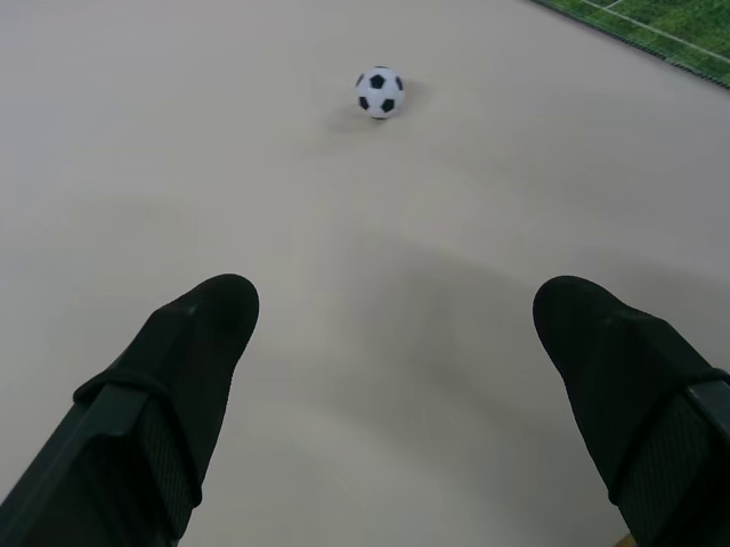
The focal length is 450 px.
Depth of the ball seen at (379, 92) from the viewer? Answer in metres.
Around 0.208 m.

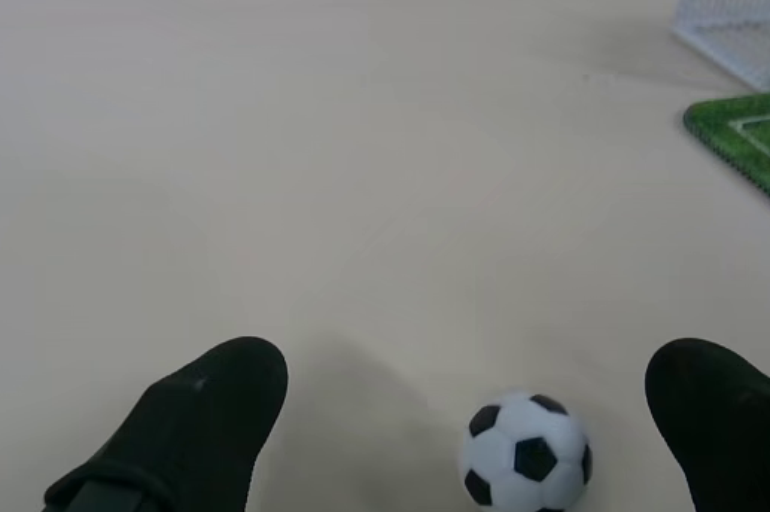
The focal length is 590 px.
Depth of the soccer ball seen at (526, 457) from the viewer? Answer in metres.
Around 0.100 m.

